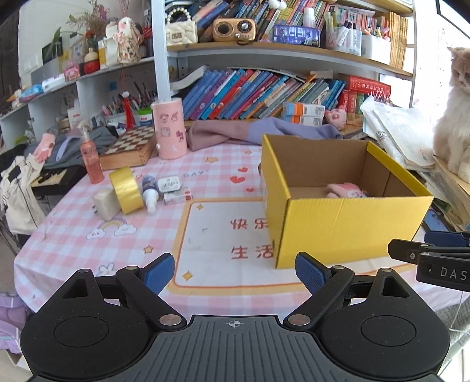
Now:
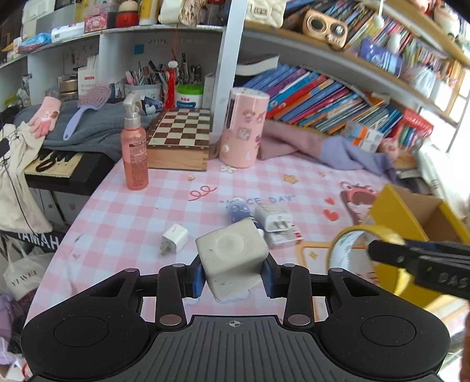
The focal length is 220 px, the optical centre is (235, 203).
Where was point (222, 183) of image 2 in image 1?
[152, 171]
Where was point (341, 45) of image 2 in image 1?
[252, 38]
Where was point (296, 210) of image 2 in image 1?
[202, 179]
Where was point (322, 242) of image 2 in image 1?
[214, 198]
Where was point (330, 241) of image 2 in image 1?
[222, 197]
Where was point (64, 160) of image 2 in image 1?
[56, 174]
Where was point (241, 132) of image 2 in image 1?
[163, 131]
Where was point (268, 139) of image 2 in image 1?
[201, 134]
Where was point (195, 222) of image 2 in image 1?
hidden
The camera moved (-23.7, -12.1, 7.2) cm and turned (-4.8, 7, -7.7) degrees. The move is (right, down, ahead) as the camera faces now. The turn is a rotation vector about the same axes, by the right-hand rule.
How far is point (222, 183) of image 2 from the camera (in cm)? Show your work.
Match in image 1: (152, 171)
Lens distortion: too large to triangulate
Depth ≈ 42.4 cm
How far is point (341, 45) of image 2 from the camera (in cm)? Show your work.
Match in image 1: (252, 38)
Lens distortion: too large to triangulate
Depth ≈ 44.4 cm
